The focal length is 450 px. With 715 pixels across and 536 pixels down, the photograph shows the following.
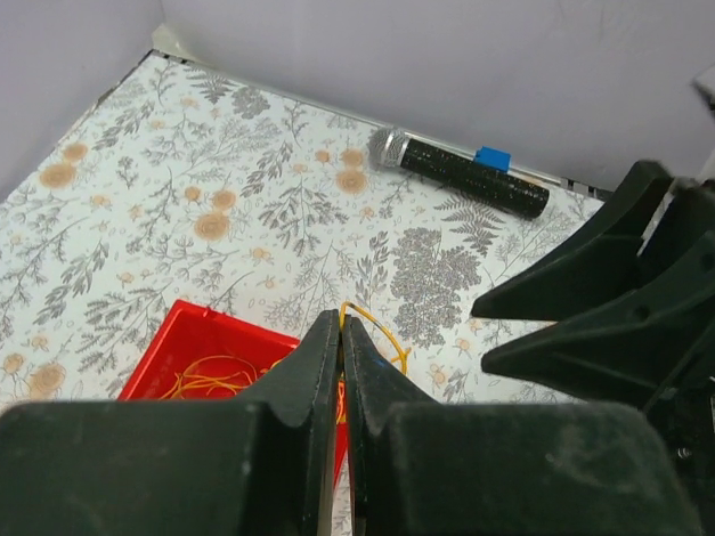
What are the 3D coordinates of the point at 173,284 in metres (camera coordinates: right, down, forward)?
(-0.195, 0.018, 0.469)

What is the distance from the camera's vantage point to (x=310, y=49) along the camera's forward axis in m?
0.624

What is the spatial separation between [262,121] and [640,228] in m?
0.502

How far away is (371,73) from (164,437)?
654 millimetres

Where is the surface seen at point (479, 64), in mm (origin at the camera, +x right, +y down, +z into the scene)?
(153, -255, 562)

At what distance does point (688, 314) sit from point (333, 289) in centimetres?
34.3

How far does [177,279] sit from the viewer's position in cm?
47.3

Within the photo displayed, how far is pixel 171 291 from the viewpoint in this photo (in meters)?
0.465

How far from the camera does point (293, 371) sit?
93 mm

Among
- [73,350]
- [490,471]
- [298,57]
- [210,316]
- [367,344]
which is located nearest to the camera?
[490,471]

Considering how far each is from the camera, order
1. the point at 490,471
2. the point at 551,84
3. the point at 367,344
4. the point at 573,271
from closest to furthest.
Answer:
the point at 490,471 < the point at 367,344 < the point at 573,271 < the point at 551,84

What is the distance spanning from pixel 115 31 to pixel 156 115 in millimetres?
132

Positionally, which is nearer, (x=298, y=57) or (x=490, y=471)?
(x=490, y=471)

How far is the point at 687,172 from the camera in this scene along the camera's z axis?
0.594m

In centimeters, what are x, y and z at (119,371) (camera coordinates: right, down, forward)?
(-22.7, 9.8, 41.6)

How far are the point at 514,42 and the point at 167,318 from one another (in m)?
0.487

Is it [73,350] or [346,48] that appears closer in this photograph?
[73,350]

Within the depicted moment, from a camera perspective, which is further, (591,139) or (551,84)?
(591,139)

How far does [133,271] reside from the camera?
472mm

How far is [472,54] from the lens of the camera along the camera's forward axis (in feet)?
1.816

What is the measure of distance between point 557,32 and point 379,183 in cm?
26.0

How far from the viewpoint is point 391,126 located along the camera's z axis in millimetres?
658

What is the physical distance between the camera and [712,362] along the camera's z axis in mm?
203
